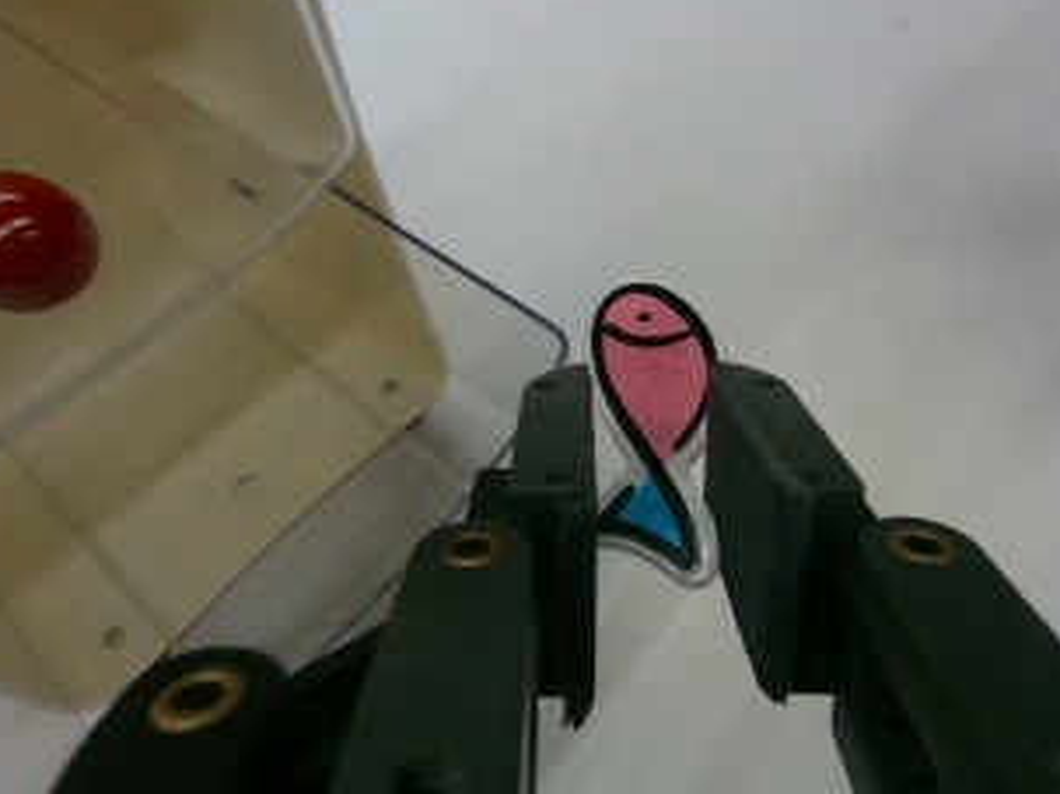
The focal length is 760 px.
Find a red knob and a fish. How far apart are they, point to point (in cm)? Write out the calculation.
Red knob: pixel (12, 239), depth: about 9.0 cm
Fish: pixel (652, 414), depth: about 9.5 cm
Offset in the image plane: about 8.0 cm
Depth offset = 9.5 - 9.0 = 0.5 cm
Distance = sqrt(offset in the image plane^2 + depth offset^2) = sqrt(8.0^2 + 0.5^2) = 8.0 cm
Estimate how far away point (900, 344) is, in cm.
24.0
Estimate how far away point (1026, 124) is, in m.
0.295
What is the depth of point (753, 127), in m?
0.307
